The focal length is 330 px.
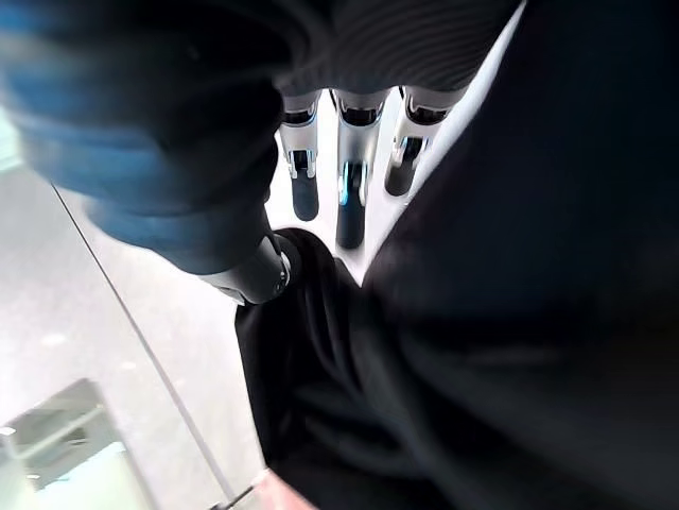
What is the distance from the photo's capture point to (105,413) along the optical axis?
0.839m

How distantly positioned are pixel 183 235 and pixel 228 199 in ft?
0.044

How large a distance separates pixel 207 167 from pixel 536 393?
11.4 centimetres

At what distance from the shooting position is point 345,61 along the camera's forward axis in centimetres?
7.6

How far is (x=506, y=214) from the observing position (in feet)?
0.357

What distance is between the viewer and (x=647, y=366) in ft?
0.314

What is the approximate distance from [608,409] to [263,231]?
116 mm

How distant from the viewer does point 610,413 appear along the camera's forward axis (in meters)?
0.100

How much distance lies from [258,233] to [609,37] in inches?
4.17

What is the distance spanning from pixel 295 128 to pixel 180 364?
88.4 centimetres

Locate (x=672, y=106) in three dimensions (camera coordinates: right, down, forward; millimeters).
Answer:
(78, -36, 73)

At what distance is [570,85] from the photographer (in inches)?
3.73

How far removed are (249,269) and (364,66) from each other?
58 mm

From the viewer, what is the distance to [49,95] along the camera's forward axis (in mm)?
47

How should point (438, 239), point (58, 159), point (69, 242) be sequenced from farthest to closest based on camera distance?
point (69, 242)
point (438, 239)
point (58, 159)

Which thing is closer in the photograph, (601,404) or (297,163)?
(601,404)

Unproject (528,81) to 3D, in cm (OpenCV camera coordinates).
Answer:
(6.2, -5.7, 10.2)

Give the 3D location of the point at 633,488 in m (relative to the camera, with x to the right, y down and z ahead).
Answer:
(0.096, 0.068, 0.101)

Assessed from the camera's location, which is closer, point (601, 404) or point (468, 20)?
point (468, 20)

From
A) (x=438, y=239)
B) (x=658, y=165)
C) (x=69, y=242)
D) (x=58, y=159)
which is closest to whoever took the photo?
(x=58, y=159)

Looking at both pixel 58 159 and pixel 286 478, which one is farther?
pixel 286 478

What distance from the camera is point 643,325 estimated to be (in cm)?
9.7

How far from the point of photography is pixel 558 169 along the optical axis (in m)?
0.100
